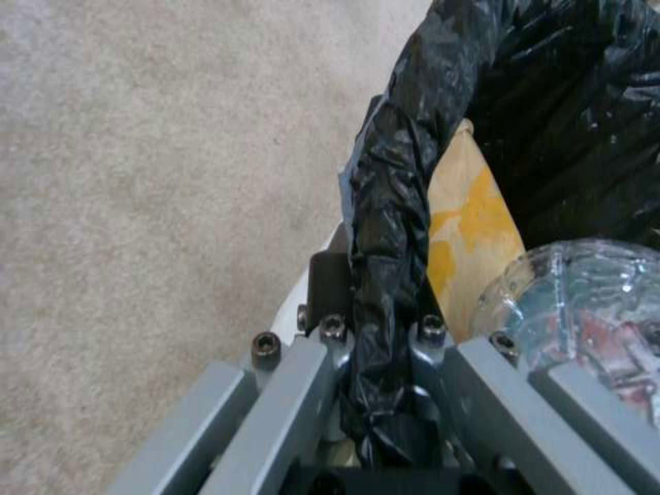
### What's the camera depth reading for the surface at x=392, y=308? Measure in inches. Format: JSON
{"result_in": 3.6}

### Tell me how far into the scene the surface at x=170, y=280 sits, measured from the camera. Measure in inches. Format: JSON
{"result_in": 15.6}

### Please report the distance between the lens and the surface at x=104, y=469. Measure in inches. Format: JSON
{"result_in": 12.4}

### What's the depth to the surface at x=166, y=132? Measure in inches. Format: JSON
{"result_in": 17.5}

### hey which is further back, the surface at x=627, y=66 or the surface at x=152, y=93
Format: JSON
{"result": "surface at x=152, y=93"}

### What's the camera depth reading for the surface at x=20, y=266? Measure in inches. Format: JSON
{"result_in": 12.7}

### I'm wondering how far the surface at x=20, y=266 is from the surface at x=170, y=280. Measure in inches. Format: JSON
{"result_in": 5.3}

